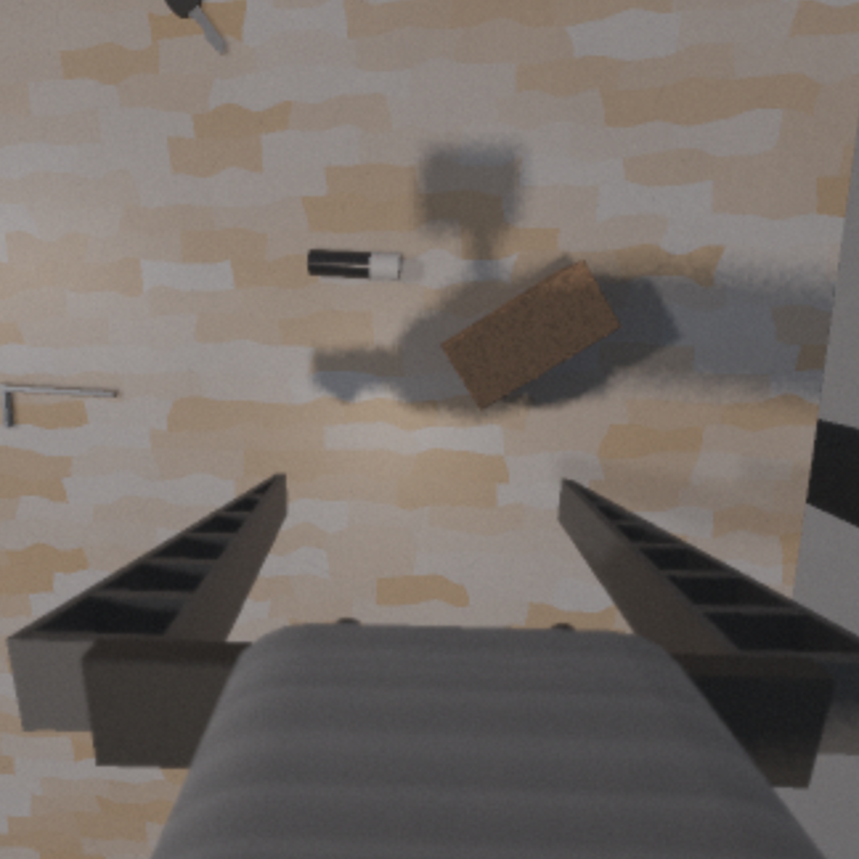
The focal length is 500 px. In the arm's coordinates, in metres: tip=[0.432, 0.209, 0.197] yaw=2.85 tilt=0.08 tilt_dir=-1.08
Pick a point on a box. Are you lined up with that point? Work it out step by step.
Box: pixel (531, 335)
Where the gripper would land: (423, 428)
Gap right in the image ≈ 0.050 m
Gap up in the image ≈ 0.056 m
Image right, in the arm's axes = (cos(yaw), sin(yaw)) = (cos(2.85), sin(2.85)) = (-0.958, 0.287)
Image up, in the arm's axes = (-sin(yaw), cos(yaw)) = (-0.287, -0.958)
Move = gap right × image right + gap up × image up = 0.050 × (-0.958, 0.287) + 0.056 × (-0.287, -0.958) = (-0.064, -0.039) m
Target = tip + move = (0.432, 0.209) + (-0.064, -0.039) = (0.368, 0.170) m
Distance to move = √((-0.064)² + (-0.039)²) = 0.075 m
Lined up (within 0.02 m)? 0.075 ≥ 0.02, so no
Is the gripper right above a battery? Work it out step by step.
Battery: pixel (353, 263)
Where the gripper would land: (423, 428)
Gap right in the image ≈ -0.039 m
Gap up in the image ≈ 0.092 m
Image right, in the arm's axes = (cos(yaw), sin(yaw)) = (cos(2.85), sin(2.85)) = (-0.958, 0.287)
Image up, in the arm's axes = (-sin(yaw), cos(yaw)) = (-0.287, -0.958)
Move = gap right × image right + gap up × image up = -0.039 × (-0.958, 0.287) + 0.092 × (-0.287, -0.958) = (0.011, -0.099) m
Target = tip + move = (0.432, 0.209) + (0.011, -0.099) = (0.443, 0.110) m
Distance to move = √(0.011² + (-0.099)²) = 0.100 m
Lined up (within 0.02 m)? 0.100 ≥ 0.02, so no
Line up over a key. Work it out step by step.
Key: pixel (192, 6)
Where the gripper would land: (423, 428)
Gap right in the image ≈ -0.126 m
Gap up in the image ≈ 0.223 m
Image right, in the arm's axes = (cos(yaw), sin(yaw)) = (cos(2.85), sin(2.85)) = (-0.958, 0.287)
Image up, in the arm's axes = (-sin(yaw), cos(yaw)) = (-0.287, -0.958)
Move = gap right × image right + gap up × image up = -0.126 × (-0.958, 0.287) + 0.223 × (-0.287, -0.958) = (0.057, -0.250) m
Target = tip + move = (0.432, 0.209) + (0.057, -0.250) = (0.489, -0.041) m
Distance to move = √(0.057² + (-0.250)²) = 0.256 m
Lined up before moving (within 0.02 m)? 0.256 ≥ 0.02, so no
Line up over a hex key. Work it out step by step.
Hex key: pixel (43, 391)
Where the gripper would land: (423, 428)
Gap right in the image ≈ -0.231 m
Gap up in the image ≈ 0.018 m
Image right, in the arm's axes = (cos(yaw), sin(yaw)) = (cos(2.85), sin(2.85)) = (-0.958, 0.287)
Image up, in the arm's axes = (-sin(yaw), cos(yaw)) = (-0.287, -0.958)
Move = gap right × image right + gap up × image up = -0.231 × (-0.958, 0.287) + 0.018 × (-0.287, -0.958) = (0.216, -0.084) m
Target = tip + move = (0.432, 0.209) + (0.216, -0.084) = (0.648, 0.125) m
Distance to move = √(0.216² + (-0.084)²) = 0.232 m
Lined up before moving (within 0.02 m)? 0.232 ≥ 0.02, so no
